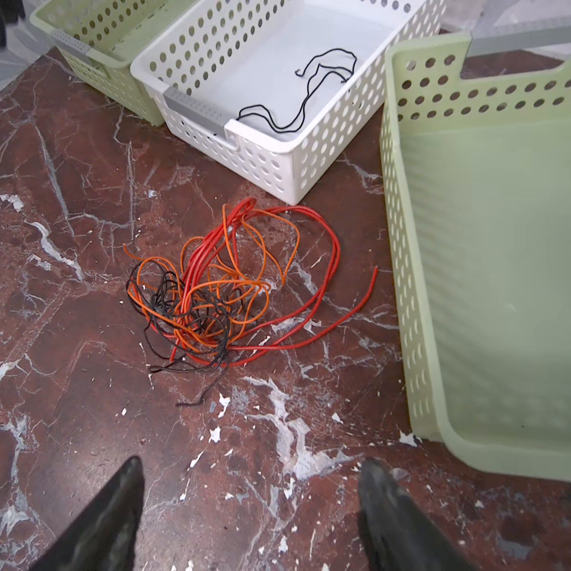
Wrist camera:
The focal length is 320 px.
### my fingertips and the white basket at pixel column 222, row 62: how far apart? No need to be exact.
About 44 cm.

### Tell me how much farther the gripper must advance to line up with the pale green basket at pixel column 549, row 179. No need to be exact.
About 22 cm.

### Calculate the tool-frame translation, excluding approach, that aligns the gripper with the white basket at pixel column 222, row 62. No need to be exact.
3 cm left, 14 cm up.

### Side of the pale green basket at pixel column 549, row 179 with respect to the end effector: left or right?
Right.

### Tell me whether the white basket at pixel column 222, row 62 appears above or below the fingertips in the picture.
Above.

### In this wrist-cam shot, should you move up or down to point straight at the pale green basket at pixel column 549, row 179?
Up.

